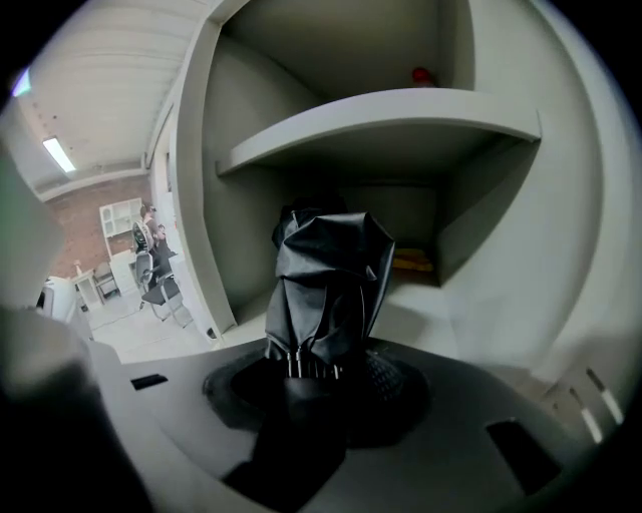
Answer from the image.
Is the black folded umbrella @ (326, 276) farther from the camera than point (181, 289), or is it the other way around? point (181, 289)
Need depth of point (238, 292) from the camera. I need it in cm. 20.4cm
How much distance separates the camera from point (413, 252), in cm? 33.9cm
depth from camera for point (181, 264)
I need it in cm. 87.8cm
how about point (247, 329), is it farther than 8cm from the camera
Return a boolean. true
